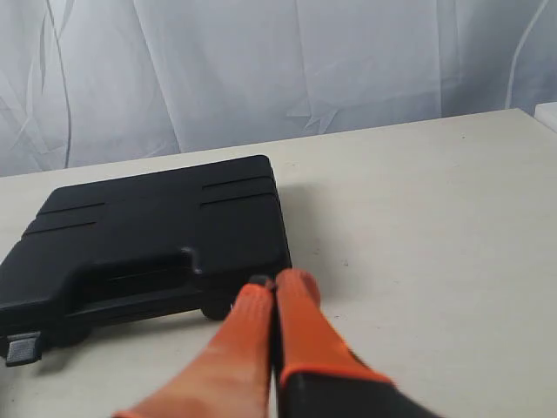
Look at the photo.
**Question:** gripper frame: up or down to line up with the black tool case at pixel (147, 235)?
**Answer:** down

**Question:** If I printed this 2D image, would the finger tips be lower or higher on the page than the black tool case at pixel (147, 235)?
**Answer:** Lower.

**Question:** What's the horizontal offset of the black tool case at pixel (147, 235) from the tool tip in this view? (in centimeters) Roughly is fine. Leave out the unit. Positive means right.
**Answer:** -12

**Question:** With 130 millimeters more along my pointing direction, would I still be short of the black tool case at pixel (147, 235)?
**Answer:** Yes.

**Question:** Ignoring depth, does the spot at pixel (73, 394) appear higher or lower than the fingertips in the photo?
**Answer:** Lower.

